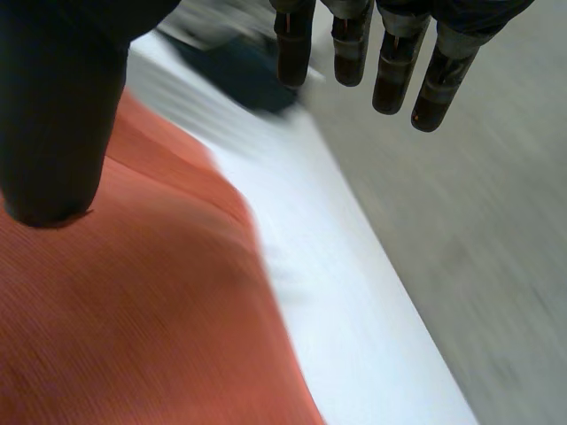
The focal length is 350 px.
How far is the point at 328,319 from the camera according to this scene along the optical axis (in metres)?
0.33

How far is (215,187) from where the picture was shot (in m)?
0.31

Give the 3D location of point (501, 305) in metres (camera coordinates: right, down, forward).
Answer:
(0.342, 0.148, 0.535)

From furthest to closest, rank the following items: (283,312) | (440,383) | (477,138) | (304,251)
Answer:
(477,138), (440,383), (304,251), (283,312)

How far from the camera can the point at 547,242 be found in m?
0.52

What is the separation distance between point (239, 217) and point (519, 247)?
475 millimetres

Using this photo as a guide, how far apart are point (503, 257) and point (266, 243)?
0.44 m

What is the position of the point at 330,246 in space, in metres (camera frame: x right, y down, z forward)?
(0.062, 0.046, 0.437)

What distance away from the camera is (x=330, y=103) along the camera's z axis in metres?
0.87

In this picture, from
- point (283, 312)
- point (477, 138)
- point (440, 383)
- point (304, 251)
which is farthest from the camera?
point (477, 138)

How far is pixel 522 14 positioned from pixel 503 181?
32.6 cm

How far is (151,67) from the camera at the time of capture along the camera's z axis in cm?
34.2

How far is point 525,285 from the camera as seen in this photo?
522 millimetres

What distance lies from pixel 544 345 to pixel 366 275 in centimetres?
27.4

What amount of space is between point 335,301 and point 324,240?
3.55 inches

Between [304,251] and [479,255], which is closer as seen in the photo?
[304,251]

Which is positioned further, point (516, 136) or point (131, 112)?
point (516, 136)

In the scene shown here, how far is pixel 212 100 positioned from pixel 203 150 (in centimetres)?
10.3

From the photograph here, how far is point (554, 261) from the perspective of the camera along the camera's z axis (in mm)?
510

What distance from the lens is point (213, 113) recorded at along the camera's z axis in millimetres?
387

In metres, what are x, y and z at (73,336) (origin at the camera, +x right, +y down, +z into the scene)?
(-0.091, 0.056, 0.152)

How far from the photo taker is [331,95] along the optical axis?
87.7 centimetres

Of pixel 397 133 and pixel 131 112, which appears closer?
pixel 131 112
